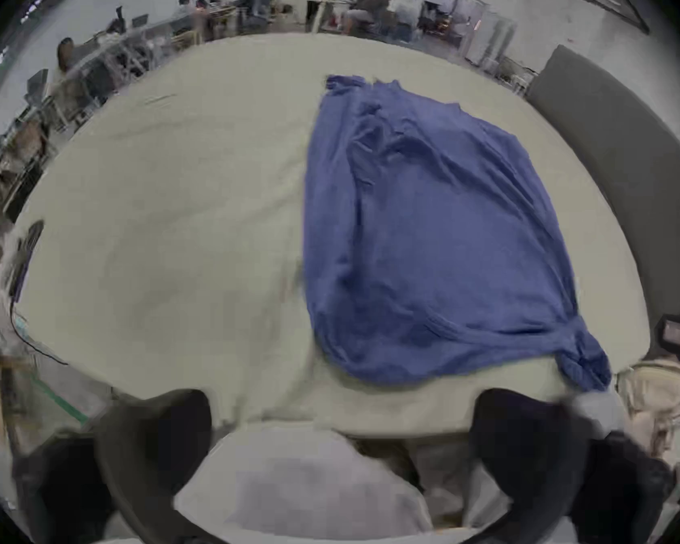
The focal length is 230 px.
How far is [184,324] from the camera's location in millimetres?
176

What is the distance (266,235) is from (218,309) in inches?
3.31

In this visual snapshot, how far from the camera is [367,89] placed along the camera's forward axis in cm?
36.1

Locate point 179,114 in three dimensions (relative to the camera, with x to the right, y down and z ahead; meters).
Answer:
(-0.298, -0.296, 0.294)

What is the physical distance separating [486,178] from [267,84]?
1.444 ft

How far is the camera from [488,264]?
0.24 m

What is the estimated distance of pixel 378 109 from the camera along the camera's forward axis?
320 mm

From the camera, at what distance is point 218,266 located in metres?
0.20

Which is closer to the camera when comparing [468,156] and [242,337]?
[242,337]

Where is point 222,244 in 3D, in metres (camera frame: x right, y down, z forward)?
(-0.116, -0.027, 0.207)

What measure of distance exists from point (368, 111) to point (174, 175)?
0.30m

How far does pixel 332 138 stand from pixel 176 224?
0.730ft

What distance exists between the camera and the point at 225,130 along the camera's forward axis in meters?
0.27

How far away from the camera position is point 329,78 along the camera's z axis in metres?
0.37

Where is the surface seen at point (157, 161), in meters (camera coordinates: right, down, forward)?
(-0.263, -0.162, 0.240)

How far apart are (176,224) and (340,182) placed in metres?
0.19

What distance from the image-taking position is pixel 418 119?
1.053 feet

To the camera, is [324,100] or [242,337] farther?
[324,100]

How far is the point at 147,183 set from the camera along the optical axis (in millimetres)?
222

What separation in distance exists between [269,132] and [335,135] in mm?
94

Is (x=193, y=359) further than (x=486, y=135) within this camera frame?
No
